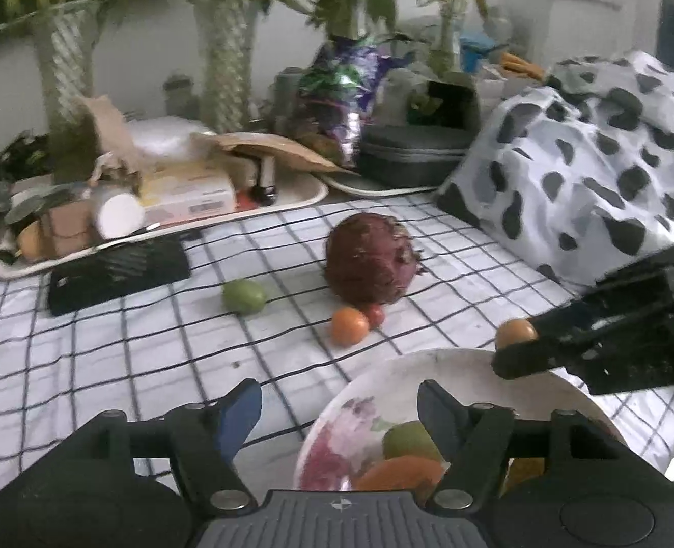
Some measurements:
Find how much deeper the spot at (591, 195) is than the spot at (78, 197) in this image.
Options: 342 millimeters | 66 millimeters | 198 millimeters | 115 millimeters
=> 66 millimeters
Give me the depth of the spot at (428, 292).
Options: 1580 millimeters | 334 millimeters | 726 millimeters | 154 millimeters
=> 334 millimeters
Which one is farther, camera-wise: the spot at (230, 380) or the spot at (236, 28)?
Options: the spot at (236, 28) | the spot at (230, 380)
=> the spot at (236, 28)
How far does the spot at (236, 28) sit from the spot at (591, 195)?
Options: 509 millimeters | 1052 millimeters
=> 509 millimeters
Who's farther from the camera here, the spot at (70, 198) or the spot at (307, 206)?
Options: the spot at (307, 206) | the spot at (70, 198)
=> the spot at (307, 206)
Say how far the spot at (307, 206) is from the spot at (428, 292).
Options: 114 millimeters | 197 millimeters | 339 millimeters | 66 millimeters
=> 197 millimeters
